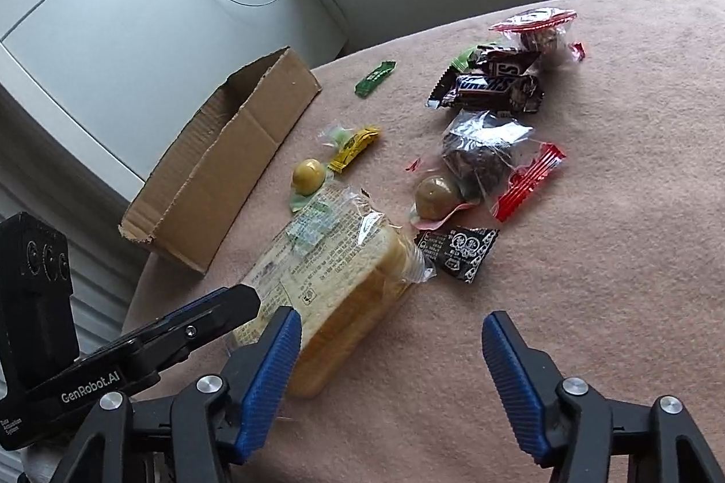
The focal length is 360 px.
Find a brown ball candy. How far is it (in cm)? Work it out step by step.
Location: (438, 194)
Opposite edges: (415, 206), (458, 188)
Span in pixels = √((458 - 415)² + (206 - 188)²) = 47 px
Real span ≈ 2.5 cm
Distance from the camera = focal length × real span / span in pixels = 360 × 2.5 / 47 = 19.1 cm
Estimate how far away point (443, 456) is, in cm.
12.2
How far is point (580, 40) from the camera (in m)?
0.221
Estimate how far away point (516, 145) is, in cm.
17.4
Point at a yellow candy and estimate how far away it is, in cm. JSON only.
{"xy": [310, 171], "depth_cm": 26.6}
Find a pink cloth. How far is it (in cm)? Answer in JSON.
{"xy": [681, 257], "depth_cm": 11.4}
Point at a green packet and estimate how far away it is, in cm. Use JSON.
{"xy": [384, 69], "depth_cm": 32.3}
